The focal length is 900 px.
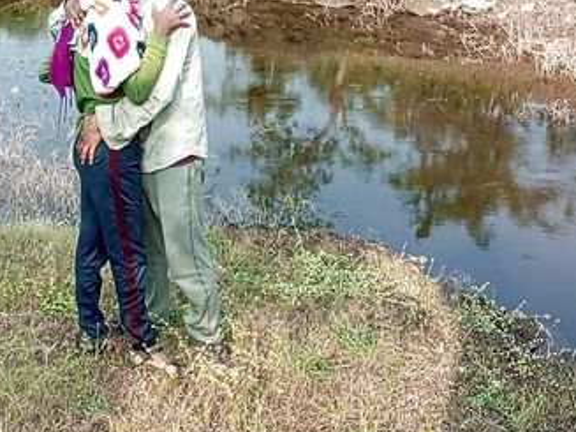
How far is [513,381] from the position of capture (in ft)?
15.0

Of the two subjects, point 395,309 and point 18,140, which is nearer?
point 395,309

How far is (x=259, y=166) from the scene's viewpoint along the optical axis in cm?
798

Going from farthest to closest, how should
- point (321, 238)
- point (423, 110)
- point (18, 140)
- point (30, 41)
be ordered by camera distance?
point (30, 41) > point (423, 110) > point (18, 140) > point (321, 238)

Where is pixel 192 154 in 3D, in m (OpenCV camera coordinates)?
(-0.38, -0.25, 3.60)

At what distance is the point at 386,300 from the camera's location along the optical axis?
5017 millimetres

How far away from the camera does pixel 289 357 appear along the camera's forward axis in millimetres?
4131

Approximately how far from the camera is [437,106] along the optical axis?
9254mm

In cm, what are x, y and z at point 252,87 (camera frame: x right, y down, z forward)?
(-39, -141, 982)

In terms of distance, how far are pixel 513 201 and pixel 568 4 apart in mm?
4097

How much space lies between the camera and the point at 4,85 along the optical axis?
30.5 feet

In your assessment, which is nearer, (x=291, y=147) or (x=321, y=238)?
(x=321, y=238)

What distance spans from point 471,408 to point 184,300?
58.6 inches

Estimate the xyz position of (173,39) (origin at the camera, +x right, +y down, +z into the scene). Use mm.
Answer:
(-439, -676, 3404)

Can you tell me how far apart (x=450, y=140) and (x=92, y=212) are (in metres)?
5.42

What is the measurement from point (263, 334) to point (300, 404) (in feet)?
1.81

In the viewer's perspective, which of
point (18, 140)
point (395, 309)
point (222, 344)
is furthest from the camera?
point (18, 140)

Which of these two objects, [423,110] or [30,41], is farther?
[30,41]

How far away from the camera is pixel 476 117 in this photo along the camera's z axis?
29.5 ft

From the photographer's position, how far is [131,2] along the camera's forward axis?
10.8ft

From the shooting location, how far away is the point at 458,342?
4723 mm

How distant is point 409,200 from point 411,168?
2.01 feet

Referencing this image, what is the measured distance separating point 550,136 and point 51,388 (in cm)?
609
